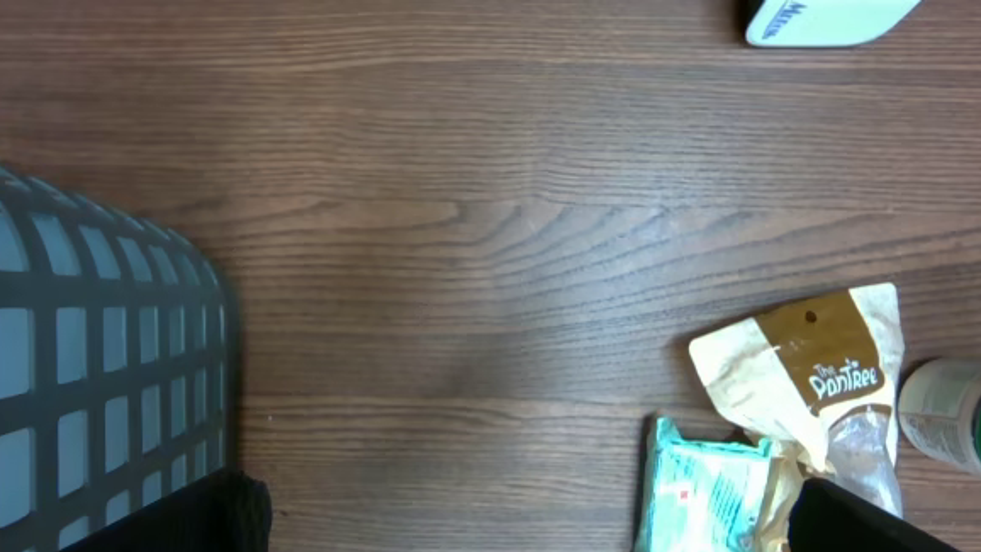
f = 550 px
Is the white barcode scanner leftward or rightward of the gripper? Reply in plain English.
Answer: Right, as far as I can tell.
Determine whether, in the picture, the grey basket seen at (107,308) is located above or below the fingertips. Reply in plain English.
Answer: In the picture, the grey basket seen at (107,308) is above the fingertips.
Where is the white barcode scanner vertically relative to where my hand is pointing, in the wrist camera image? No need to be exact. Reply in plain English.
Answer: Jog 8 centimeters up.
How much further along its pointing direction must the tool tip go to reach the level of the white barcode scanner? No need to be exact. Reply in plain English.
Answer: 29 centimeters along the approach axis.
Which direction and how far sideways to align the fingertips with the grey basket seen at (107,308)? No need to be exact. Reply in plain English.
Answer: From here, 15 centimeters to the left.
